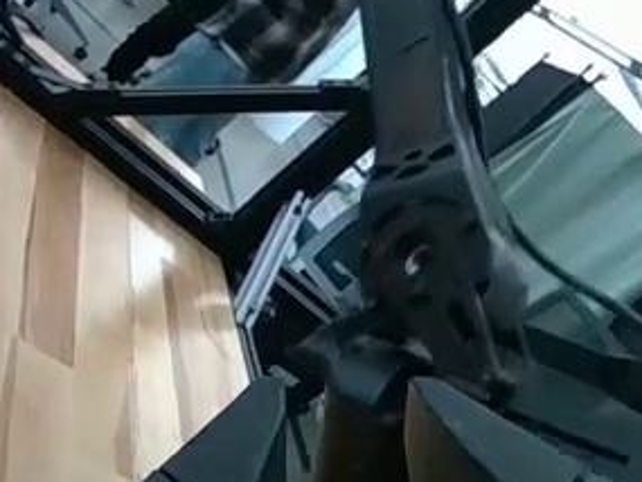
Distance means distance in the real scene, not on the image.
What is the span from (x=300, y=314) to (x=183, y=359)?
0.297m

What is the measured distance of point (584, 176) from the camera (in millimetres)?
2851

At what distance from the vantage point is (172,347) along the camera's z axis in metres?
0.547

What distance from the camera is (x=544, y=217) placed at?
9.363ft

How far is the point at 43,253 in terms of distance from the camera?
489 millimetres

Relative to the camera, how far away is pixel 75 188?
60.2cm

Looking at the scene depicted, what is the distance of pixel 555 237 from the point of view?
2.789 m

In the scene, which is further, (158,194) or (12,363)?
(158,194)

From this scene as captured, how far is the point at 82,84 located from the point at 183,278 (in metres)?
0.200

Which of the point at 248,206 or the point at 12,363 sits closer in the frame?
the point at 12,363

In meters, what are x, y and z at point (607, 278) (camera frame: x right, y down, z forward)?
(0.973, 0.130, 2.520)

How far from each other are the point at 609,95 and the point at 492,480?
10.605ft

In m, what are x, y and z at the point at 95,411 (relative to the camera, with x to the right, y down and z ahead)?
(-0.131, 0.099, 0.414)

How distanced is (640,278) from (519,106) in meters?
1.058

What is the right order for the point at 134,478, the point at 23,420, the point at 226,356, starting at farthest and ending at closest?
the point at 226,356, the point at 134,478, the point at 23,420

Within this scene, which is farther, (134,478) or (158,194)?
(158,194)

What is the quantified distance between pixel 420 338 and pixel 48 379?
0.769ft

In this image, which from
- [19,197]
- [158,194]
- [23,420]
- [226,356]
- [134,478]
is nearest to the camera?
[23,420]

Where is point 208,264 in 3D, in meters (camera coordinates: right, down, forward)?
(-0.114, 0.025, 0.732)

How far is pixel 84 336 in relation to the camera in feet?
1.512

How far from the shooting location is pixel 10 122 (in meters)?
0.588

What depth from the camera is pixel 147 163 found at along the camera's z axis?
2.429ft

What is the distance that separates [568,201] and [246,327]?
2373 mm
